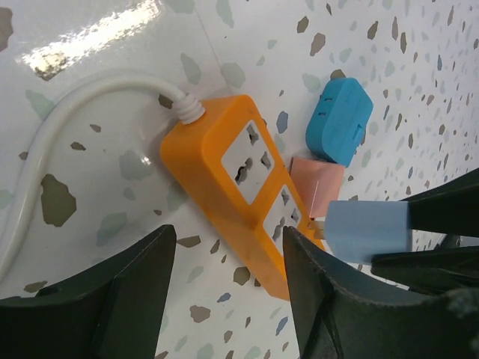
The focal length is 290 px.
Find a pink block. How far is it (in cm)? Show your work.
Position in the image: (316, 179)
Opposite edges: (309, 217), (319, 161)
Size in the image = √((319 - 309)² + (217 - 161)²) = 57 px
Actual size ≈ 4.1 cm
Depth = focal length × actual size / size in the image = 290 × 4.1 / 57 = 20.9 cm
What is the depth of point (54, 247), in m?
0.137
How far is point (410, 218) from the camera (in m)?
0.157
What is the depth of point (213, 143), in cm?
13.5
